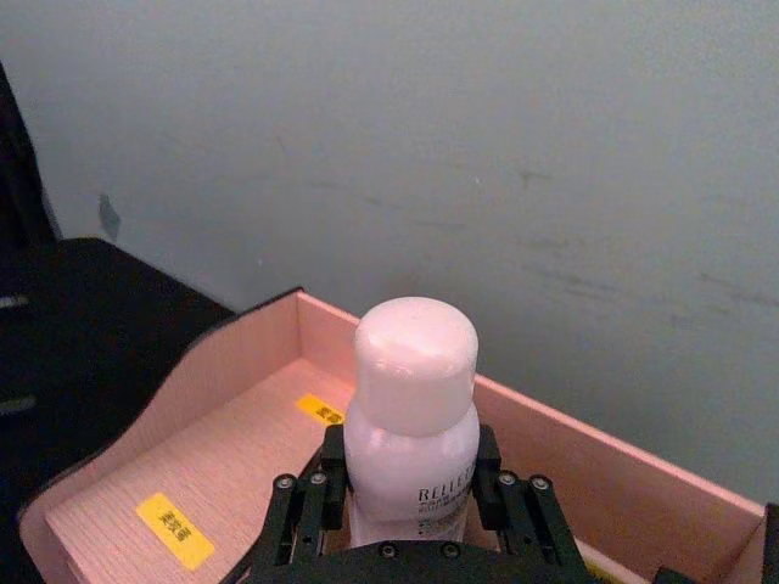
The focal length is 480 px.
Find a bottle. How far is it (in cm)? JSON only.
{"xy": [412, 420], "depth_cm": 12.6}
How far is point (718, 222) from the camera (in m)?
0.241
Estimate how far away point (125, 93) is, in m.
0.538
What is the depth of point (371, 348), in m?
0.124
